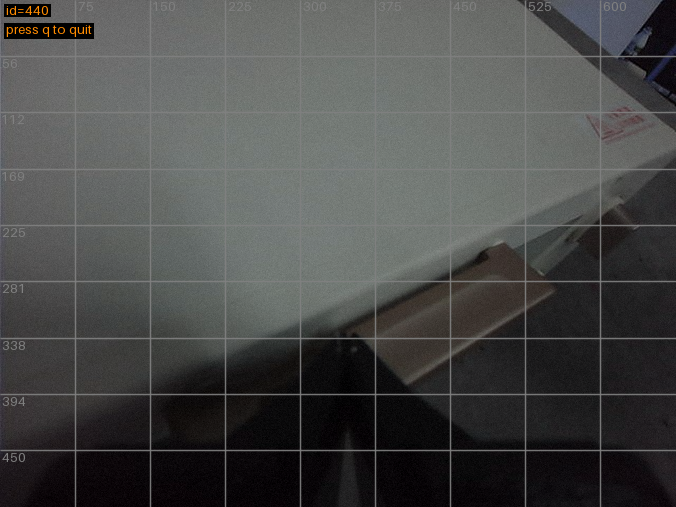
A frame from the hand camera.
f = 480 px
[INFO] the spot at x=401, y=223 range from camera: 16.6 cm.
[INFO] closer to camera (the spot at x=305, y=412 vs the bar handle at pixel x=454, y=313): The spot at x=305, y=412.
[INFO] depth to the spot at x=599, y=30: 122.3 cm.
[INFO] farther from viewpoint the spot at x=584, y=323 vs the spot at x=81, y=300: The spot at x=584, y=323.
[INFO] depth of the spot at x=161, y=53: 19.0 cm.
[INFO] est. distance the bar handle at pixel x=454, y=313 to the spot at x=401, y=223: 3.5 cm.
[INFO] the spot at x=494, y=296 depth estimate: 16.8 cm.
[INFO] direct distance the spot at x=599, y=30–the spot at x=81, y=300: 143.2 cm.
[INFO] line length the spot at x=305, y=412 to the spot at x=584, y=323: 41.3 cm.
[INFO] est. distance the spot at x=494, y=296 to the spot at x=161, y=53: 15.8 cm.
